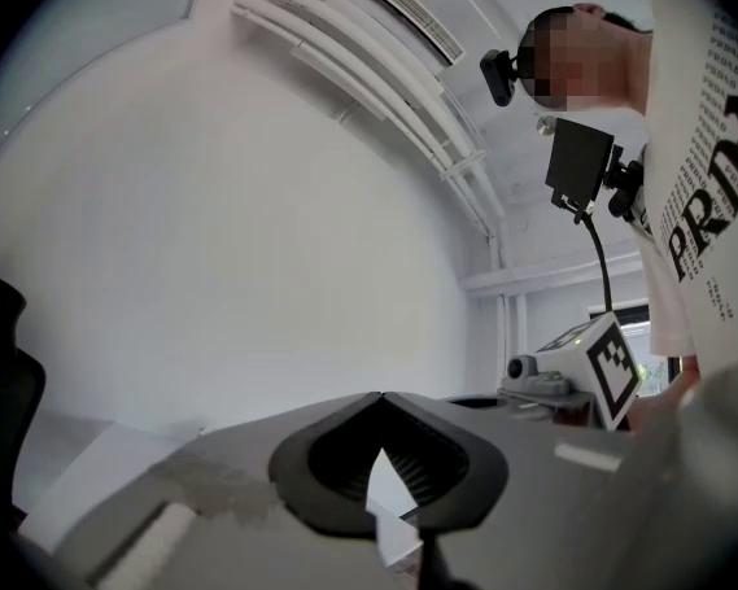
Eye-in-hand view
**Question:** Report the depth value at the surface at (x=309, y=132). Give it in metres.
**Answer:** I'd estimate 0.967 metres.

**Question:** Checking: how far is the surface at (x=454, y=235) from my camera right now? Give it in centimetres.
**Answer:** I'd estimate 191.9 centimetres.

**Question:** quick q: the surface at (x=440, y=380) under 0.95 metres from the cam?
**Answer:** No

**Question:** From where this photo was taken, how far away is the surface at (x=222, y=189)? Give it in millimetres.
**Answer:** Roughly 669 millimetres from the viewpoint.

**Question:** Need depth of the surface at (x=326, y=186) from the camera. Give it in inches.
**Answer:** 39.6 inches.

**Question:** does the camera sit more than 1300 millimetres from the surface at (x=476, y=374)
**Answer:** Yes

